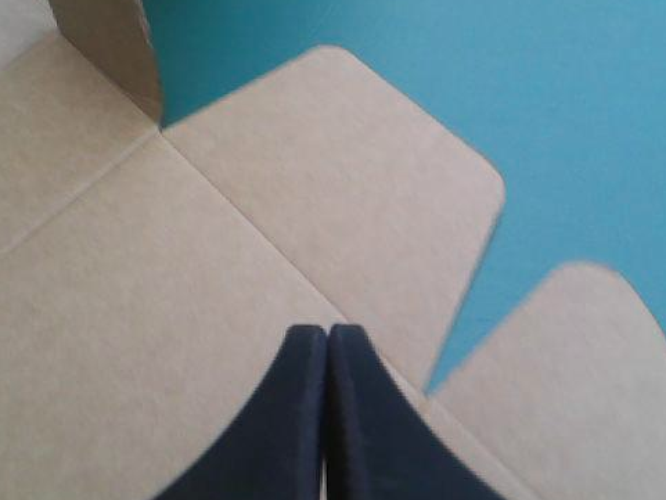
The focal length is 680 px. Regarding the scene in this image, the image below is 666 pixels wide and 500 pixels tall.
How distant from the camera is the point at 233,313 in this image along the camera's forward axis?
0.293 metres

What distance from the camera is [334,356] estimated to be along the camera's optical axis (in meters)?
0.106

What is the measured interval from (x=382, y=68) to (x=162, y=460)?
0.214 meters

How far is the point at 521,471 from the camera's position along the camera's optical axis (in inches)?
10.69

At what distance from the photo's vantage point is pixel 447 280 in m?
0.304

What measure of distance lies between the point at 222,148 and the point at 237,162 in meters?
0.012

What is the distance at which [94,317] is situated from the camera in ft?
0.955

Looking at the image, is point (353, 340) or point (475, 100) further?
point (475, 100)

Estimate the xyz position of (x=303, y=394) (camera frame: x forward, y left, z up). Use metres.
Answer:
(0.095, 0.004, -0.019)

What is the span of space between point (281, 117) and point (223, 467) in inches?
11.00

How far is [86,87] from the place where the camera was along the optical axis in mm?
352

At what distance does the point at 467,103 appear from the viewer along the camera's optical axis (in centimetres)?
34.0

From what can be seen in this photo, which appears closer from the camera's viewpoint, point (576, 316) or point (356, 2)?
point (576, 316)

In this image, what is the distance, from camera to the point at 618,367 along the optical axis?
286 millimetres

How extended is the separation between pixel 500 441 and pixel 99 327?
169mm

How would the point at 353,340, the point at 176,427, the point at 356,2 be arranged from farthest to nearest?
1. the point at 356,2
2. the point at 176,427
3. the point at 353,340

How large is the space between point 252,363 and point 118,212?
0.318 ft

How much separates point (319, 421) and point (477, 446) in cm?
19.9

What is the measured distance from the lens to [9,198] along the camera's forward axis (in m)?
0.318

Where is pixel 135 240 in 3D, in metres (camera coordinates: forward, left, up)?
(0.308, 0.089, 0.004)

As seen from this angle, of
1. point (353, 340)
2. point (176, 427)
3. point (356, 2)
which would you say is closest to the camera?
point (353, 340)

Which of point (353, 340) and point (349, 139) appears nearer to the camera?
point (353, 340)

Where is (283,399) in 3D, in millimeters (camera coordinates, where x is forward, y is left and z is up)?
(93, 7, -20)
